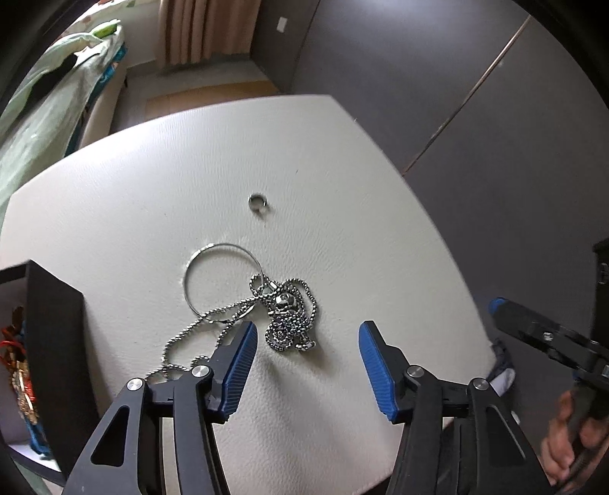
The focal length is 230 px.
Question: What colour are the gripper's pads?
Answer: The gripper's pads are blue.

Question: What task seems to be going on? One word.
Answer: Tidying

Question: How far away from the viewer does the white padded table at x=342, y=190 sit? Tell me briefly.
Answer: Approximately 0.180 m.

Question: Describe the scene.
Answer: A silver beaded chain, a thin hoop and a small ring lie on a white surface, with an open black box at the left edge. Black gripper jaws with blue pads reach in from below, and a hand holds another similar gripper at the right. Behind are a brown curtain, dark panels and what looks like a bed with pale green fabric.

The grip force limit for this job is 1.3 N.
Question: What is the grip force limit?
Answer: The grip force limit is 1.3 N.

